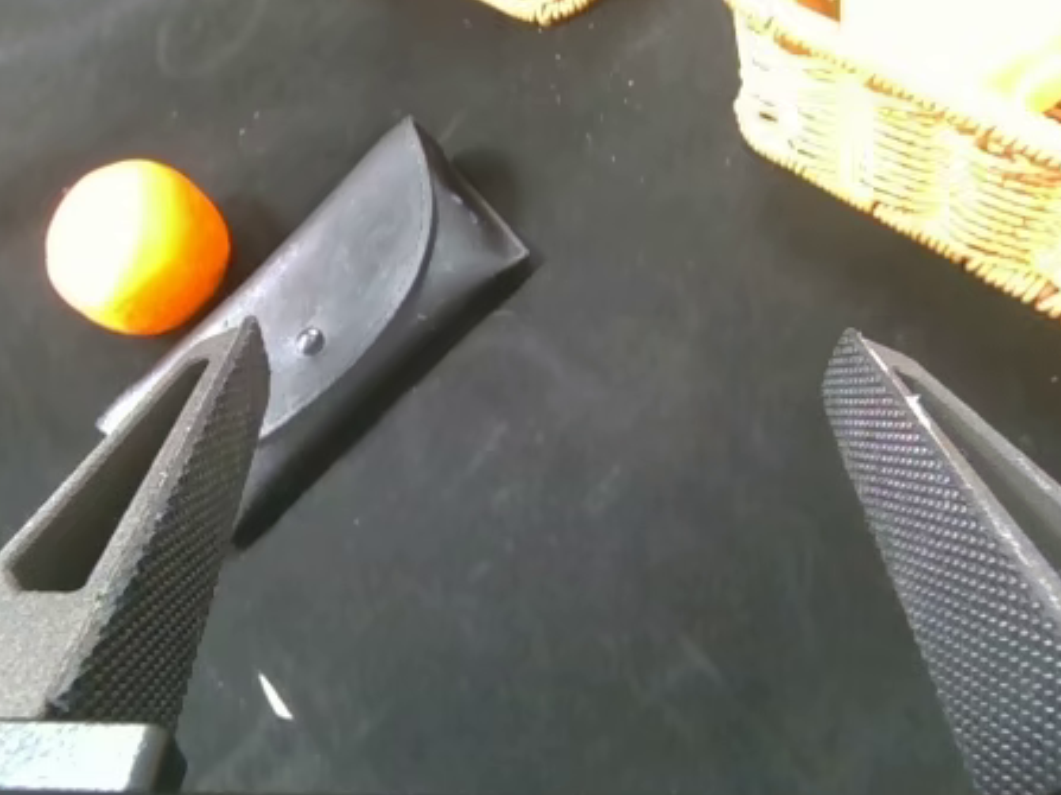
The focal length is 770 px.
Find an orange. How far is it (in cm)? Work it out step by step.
Location: (138, 236)
Edge pixels: (76, 308), (195, 188)
Size in pixels = √((195 - 76)² + (308 - 188)²) = 169 px
Real size ≈ 7.0 cm
Depth = focal length · real size / size in pixels = 770 · 7.0 / 169 = 31.9 cm
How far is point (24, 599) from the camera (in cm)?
7.8
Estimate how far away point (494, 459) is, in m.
0.27
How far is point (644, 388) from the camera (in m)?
0.26
